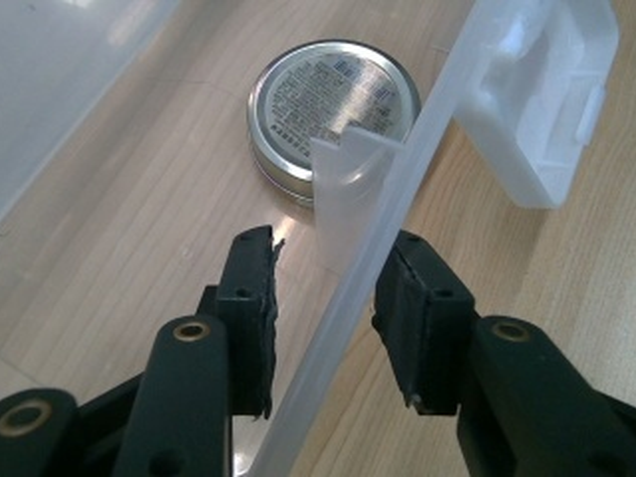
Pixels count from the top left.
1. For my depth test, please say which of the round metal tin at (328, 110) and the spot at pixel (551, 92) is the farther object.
The round metal tin at (328, 110).
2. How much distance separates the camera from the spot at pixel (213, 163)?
Approx. 19.0 cm.
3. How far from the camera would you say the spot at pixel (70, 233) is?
Approx. 17.9 cm.
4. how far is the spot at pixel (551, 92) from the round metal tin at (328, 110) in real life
Approx. 7.4 cm.
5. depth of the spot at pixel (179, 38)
Approx. 21.4 cm.
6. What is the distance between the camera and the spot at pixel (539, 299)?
Approx. 17.0 cm.
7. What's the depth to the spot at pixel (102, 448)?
Approx. 5.9 cm.
